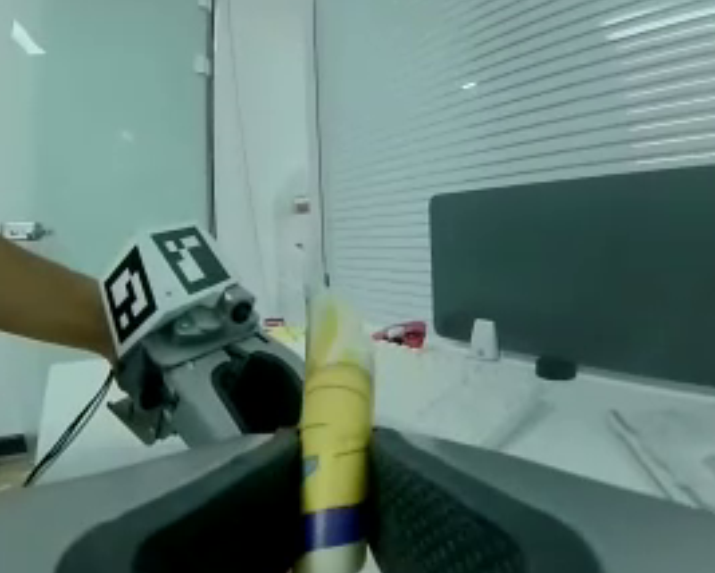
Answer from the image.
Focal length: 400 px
the point at (657, 488) camera distance: 10.3 inches
how much farther the point at (665, 62) is than the point at (325, 488): 11.0 inches
the point at (542, 301) distance to camera: 20.9 inches
Distance (the point at (619, 424), the point at (542, 301)): 8.2 inches
camera range to the point at (619, 424): 14.0 inches
the point at (129, 261)/the point at (258, 1) farther from lens: the point at (258, 1)
Euclidean distance the point at (325, 488) to the point at (258, 1): 85.5 inches
